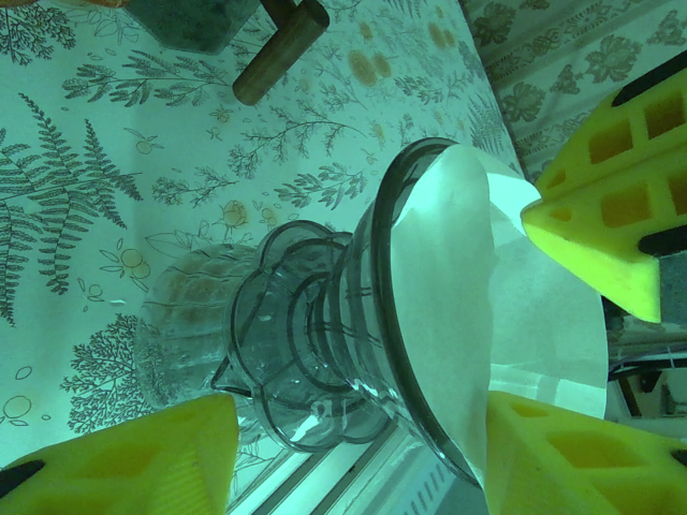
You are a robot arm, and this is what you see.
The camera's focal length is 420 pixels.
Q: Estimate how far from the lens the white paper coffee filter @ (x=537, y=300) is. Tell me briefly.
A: Around 5.6 inches.
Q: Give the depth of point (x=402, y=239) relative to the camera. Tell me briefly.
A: Estimated at 3.8 inches.
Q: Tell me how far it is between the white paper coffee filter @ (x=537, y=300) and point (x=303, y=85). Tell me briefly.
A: 11.1 inches
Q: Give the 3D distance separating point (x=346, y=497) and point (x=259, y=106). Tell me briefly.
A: Roughly 11.2 inches.
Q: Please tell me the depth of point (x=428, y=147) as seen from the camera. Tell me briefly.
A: Roughly 4.8 inches from the viewpoint.
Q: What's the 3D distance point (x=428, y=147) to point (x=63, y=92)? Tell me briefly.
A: Best guess: 8.0 inches.
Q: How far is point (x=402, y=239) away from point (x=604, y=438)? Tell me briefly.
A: I get 2.1 inches.
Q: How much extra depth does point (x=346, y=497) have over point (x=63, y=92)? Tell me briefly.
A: by 2.7 inches
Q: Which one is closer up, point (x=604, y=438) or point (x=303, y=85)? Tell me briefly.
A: That would be point (x=604, y=438).
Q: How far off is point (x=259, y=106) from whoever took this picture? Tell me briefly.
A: Roughly 12.2 inches from the viewpoint.
